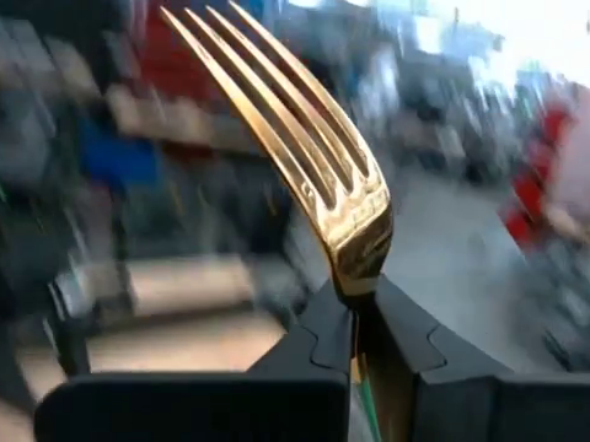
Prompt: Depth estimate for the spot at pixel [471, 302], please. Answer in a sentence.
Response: The spot at pixel [471, 302] sits about 3.00 metres away.

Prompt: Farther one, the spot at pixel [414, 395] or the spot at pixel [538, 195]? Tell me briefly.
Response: Farther: the spot at pixel [538, 195]

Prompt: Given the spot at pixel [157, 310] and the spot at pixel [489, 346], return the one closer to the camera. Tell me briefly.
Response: Closer: the spot at pixel [157, 310]

